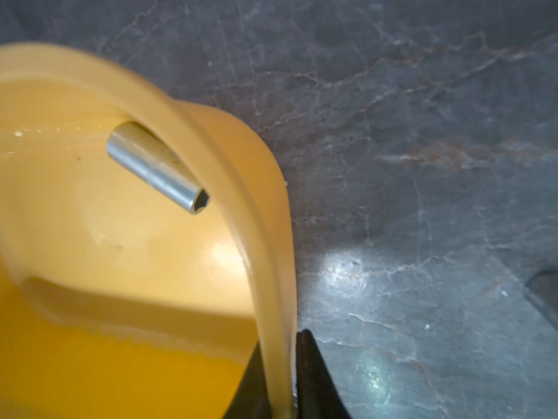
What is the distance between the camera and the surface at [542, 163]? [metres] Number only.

0.082

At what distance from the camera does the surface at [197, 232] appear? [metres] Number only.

0.128

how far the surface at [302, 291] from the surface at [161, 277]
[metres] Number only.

0.088

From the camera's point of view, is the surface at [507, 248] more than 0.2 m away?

no

